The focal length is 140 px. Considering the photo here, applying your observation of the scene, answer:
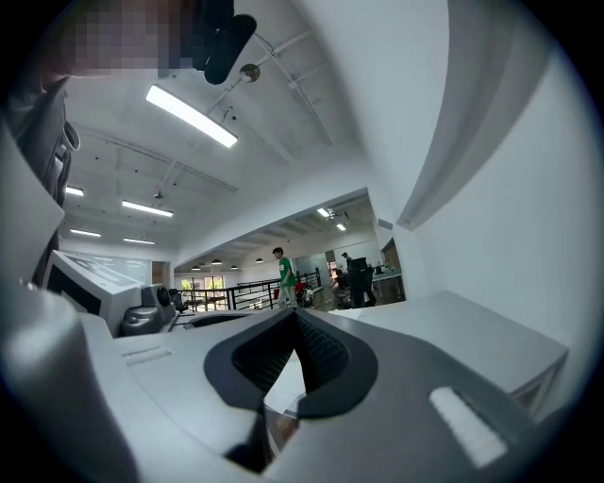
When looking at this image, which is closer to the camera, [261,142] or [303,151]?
[261,142]

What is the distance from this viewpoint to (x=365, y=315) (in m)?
0.899

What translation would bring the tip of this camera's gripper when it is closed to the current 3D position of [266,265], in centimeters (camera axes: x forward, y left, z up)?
(515.3, 124.2, -90.4)

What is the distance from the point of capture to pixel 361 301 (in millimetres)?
2030

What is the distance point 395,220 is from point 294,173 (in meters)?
1.890

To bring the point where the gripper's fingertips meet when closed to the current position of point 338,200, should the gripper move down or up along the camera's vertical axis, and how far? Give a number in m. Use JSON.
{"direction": "up", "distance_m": 0.682}

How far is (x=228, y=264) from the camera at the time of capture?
5069mm

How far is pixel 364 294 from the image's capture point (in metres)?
2.055

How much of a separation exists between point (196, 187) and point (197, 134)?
5.636ft

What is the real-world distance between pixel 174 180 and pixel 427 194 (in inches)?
175.38

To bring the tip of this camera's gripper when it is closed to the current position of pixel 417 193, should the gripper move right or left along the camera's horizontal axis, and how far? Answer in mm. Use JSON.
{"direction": "right", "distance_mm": 819}

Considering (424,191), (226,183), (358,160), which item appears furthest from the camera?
(226,183)

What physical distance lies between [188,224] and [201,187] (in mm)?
2563

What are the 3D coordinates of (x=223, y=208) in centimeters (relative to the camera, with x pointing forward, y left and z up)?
(356.5, 207.7, 85.1)

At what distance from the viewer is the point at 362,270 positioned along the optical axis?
2117 mm

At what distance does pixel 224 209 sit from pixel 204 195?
2.534 feet

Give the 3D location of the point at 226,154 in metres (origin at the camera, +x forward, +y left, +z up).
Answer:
(2.282, 1.368, 1.621)

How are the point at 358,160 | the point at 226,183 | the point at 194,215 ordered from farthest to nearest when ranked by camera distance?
the point at 194,215, the point at 226,183, the point at 358,160

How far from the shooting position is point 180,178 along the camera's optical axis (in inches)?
103.72

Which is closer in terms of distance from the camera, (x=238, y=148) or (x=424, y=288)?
(x=424, y=288)

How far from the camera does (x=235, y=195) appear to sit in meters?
3.353

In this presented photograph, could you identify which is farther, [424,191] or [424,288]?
[424,288]

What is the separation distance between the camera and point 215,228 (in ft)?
12.033

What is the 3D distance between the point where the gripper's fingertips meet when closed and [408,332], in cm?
77.1

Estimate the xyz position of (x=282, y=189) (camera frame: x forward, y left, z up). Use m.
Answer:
(2.624, 0.326, 0.976)

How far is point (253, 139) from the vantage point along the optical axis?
6.758 feet

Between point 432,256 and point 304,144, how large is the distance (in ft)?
8.363
